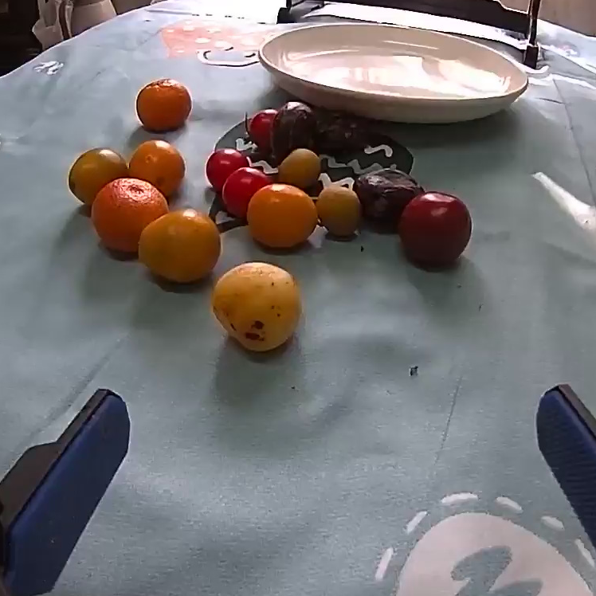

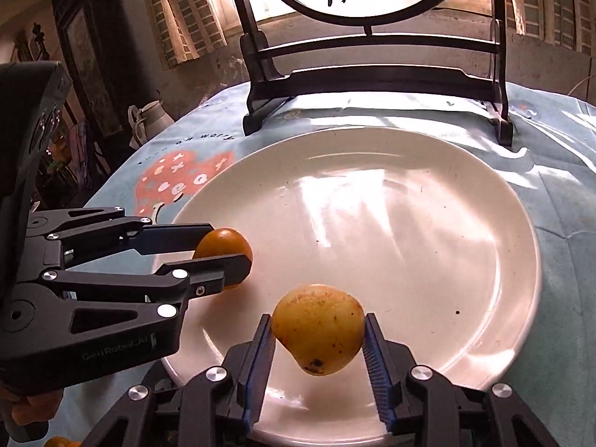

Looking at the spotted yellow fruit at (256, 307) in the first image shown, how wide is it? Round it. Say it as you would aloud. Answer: four centimetres
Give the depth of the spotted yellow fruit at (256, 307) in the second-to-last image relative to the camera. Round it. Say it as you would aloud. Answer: twenty centimetres
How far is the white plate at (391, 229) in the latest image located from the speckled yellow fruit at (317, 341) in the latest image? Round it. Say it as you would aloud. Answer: twelve centimetres
